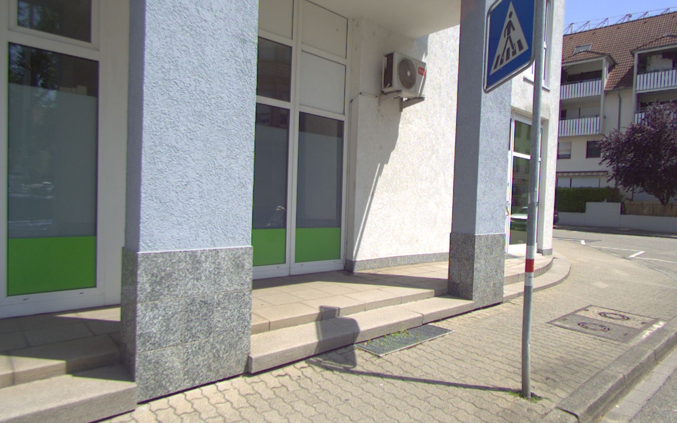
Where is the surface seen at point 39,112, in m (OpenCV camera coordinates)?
(-2.51, -0.80, 3.64)

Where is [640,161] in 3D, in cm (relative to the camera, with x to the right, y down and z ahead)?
(1772, -284, 2526)

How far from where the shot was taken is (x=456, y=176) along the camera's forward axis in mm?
5588

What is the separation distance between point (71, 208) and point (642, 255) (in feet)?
50.1

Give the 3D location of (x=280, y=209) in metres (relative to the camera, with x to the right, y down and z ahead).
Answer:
(-0.77, -0.02, 5.73)

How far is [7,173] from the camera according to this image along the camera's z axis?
3.55 metres

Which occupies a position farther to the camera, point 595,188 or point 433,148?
point 595,188

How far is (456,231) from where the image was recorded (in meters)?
5.60

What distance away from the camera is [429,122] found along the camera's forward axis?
24.6ft

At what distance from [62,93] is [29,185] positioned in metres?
0.81

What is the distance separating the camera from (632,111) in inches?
1181

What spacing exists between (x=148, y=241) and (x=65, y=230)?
5.15ft

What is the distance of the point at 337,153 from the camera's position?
638 cm

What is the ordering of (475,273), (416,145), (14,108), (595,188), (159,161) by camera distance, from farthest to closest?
(595,188)
(416,145)
(475,273)
(14,108)
(159,161)

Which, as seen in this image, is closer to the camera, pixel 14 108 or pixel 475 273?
pixel 14 108

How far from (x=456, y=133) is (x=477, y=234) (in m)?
1.29

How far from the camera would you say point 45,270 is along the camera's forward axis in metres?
3.70

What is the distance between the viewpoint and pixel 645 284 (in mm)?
7700

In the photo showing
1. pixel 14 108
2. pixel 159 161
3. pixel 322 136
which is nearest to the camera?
pixel 159 161

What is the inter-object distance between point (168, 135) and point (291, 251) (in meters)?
3.25

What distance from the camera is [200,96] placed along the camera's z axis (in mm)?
2924

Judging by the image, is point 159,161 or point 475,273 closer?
point 159,161

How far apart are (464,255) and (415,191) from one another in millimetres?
2032
